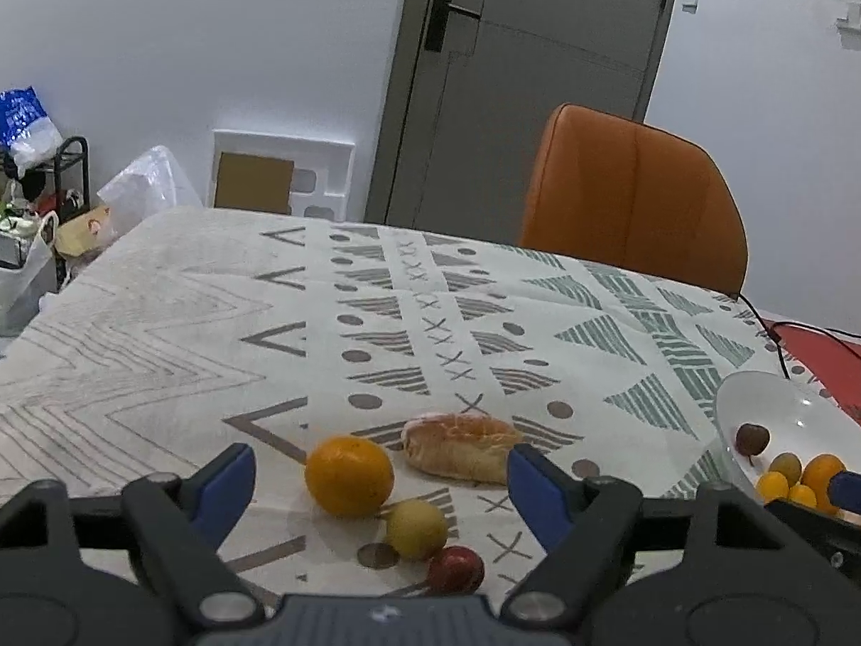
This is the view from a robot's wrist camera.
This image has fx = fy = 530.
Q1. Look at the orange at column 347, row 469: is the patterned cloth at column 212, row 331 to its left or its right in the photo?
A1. Left

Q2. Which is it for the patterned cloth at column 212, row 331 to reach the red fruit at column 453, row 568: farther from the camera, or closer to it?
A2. Closer

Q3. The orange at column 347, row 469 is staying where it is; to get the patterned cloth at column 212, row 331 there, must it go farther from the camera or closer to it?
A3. Closer

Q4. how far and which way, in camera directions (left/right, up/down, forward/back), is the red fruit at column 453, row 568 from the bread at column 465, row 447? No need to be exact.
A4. Left by 14 mm, then down by 35 mm, then back by 69 mm

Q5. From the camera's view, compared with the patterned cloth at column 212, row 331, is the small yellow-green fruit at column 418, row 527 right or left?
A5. Right

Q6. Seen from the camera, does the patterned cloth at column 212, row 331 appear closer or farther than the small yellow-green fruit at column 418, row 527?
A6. Farther

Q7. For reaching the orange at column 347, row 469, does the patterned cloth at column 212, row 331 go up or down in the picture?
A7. Down

